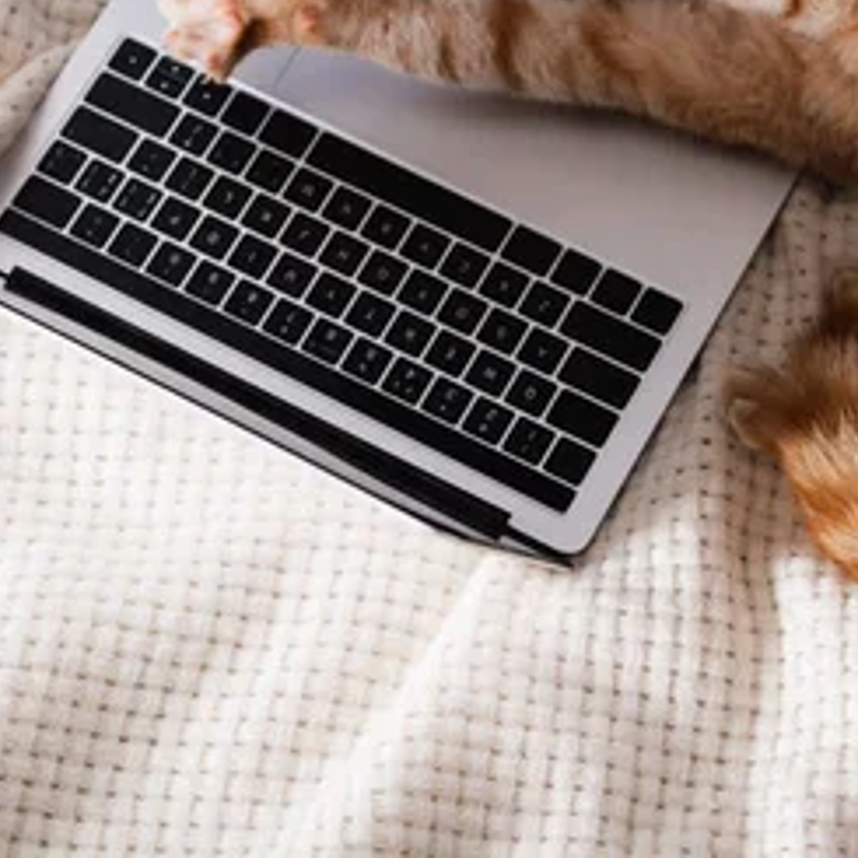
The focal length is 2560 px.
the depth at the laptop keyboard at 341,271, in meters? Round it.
~1.03 meters
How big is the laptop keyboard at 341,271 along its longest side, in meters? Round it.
~0.25 meters
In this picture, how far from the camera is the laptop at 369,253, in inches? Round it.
~41 inches
